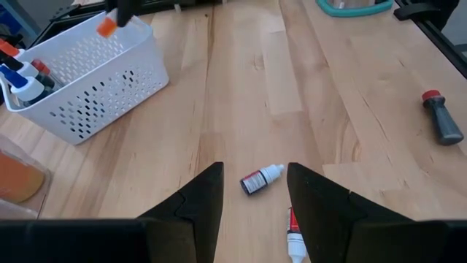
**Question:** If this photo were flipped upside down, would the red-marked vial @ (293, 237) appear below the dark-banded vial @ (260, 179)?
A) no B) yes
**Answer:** A

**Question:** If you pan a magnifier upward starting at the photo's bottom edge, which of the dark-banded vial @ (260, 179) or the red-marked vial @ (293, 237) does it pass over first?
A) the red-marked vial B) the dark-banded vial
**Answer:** A

